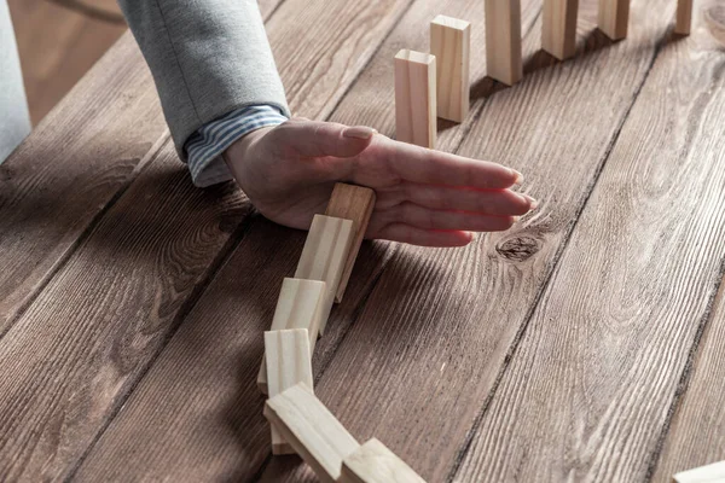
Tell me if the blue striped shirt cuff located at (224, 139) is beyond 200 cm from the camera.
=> no
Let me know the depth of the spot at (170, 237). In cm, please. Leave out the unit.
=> 82
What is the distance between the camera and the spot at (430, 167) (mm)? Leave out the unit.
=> 765
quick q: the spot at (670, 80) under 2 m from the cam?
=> yes
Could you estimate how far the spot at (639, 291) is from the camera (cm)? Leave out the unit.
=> 77
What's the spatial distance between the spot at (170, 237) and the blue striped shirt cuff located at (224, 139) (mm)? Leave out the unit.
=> 67
